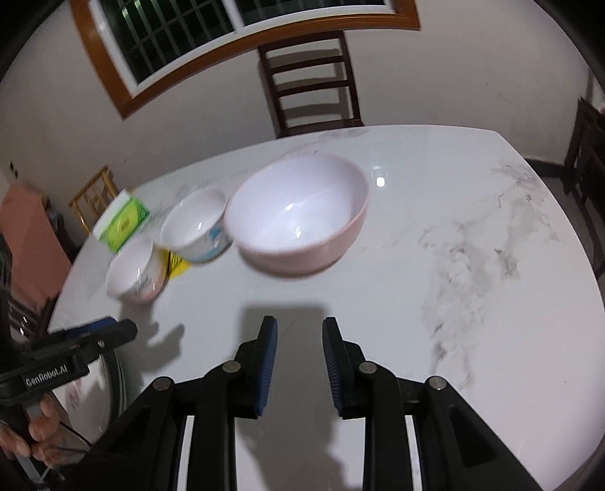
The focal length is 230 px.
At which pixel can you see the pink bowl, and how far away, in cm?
(303, 211), 30.8 cm

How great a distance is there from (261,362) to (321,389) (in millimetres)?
137

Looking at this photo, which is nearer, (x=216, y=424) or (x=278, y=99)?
(x=216, y=424)

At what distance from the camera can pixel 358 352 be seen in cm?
9.1

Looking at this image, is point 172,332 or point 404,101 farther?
point 404,101

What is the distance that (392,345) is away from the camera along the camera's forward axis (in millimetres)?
195

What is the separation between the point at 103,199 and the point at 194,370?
5.071ft

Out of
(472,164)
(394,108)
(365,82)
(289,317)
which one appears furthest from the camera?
(394,108)

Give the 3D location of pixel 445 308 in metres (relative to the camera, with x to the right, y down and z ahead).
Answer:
(0.148, 0.048, 0.198)

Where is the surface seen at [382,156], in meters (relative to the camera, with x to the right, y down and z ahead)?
(0.148, -0.185, 0.364)

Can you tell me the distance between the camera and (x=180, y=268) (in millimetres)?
329

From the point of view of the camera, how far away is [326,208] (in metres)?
0.297

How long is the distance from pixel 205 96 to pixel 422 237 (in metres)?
1.111

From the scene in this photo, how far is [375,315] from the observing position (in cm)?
21.7

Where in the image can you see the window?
(211, 41)

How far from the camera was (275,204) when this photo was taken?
11.34 inches

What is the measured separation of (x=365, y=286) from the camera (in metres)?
0.237

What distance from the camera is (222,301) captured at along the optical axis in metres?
0.273

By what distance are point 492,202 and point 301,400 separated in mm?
366
